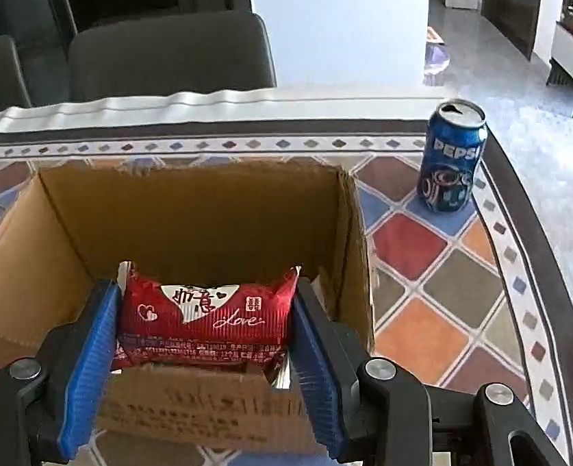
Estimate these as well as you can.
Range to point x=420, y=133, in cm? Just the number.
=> 54.3
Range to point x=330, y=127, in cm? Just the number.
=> 56.0
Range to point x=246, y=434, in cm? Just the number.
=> 23.5
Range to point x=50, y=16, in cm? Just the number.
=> 131.0
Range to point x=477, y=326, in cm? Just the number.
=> 34.7
